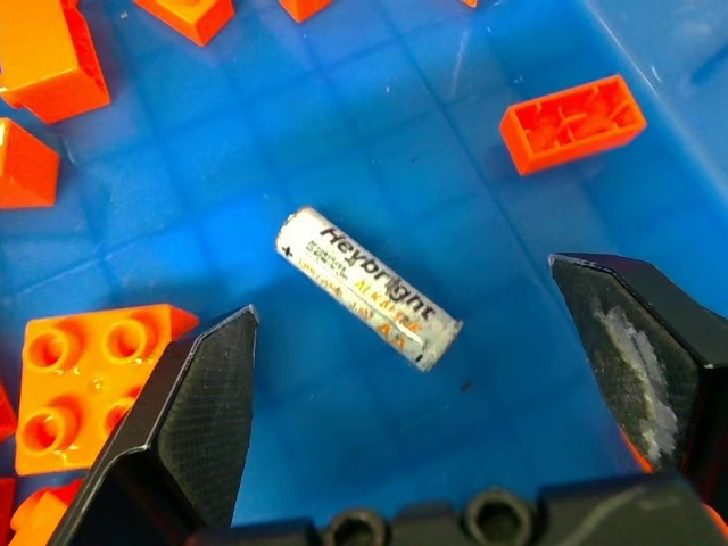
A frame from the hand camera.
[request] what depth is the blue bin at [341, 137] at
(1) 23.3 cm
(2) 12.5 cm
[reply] 2
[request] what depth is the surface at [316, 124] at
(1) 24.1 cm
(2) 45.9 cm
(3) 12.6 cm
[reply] 3
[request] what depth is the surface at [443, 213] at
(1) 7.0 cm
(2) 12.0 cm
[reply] 2
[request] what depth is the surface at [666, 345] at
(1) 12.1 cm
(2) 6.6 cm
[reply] 2
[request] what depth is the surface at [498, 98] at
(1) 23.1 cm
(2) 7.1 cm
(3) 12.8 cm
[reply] 3
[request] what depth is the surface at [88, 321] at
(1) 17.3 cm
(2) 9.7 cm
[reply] 2
